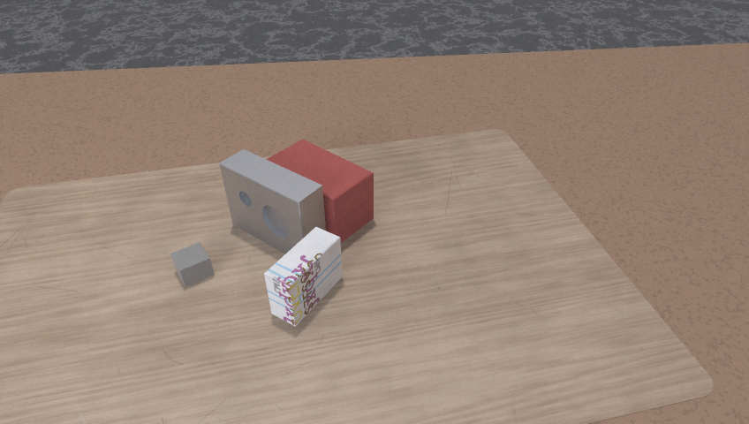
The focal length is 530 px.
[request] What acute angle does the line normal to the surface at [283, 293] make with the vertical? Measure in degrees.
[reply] 90°.
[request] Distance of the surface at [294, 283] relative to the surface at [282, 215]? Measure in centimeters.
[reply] 7.5 cm.
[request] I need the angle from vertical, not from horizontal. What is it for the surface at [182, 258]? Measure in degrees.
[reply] 90°.
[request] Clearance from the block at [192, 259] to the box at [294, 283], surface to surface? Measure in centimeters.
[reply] 6.2 cm.
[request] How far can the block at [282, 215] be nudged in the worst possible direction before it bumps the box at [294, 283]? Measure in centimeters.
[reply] 0.9 cm.
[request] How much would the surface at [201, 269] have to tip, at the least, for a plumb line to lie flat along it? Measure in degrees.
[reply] 0°.
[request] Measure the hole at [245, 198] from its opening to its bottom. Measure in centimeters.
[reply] 0.5 cm.
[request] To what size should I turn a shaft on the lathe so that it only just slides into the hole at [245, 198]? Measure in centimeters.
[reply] 1.4 cm.
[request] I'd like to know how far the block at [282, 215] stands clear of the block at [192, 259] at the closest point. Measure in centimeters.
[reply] 4.1 cm.
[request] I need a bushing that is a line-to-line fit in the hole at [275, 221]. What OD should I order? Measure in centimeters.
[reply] 2.8 cm.
